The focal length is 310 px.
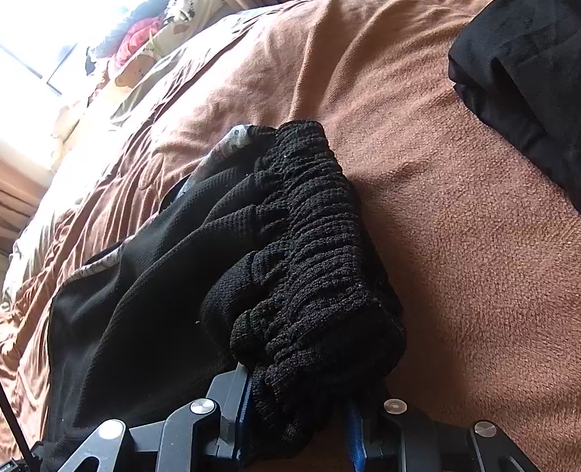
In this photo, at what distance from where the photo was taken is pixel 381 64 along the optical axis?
22.7cm

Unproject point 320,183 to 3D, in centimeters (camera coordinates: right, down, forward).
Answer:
(1.2, -2.1, 12.7)

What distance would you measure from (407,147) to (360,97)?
75 millimetres

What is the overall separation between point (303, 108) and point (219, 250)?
0.528ft

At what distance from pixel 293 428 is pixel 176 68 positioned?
116.4 centimetres

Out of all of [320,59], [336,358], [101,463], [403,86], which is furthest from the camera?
[320,59]

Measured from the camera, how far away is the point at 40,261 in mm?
831

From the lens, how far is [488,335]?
0.095 m

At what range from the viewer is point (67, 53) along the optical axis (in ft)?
4.882

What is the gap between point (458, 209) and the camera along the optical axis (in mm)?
129

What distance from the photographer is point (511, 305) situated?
0.310ft

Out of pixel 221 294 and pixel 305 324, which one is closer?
pixel 305 324

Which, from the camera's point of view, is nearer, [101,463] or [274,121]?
[101,463]

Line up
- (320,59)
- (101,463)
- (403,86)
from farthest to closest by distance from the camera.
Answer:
(320,59) > (403,86) > (101,463)

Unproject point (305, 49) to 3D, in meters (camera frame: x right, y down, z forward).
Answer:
(0.014, -0.189, 0.282)

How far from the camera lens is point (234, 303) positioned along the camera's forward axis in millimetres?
110

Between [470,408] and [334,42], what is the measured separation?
308 mm

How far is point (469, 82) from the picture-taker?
0.429 feet

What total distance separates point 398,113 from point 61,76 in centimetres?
240.4

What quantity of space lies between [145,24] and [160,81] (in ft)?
1.866

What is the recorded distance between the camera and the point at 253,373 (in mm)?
91

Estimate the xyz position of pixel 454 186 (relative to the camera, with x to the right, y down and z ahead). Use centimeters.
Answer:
(7.8, -2.6, 13.7)

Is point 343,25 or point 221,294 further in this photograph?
point 343,25
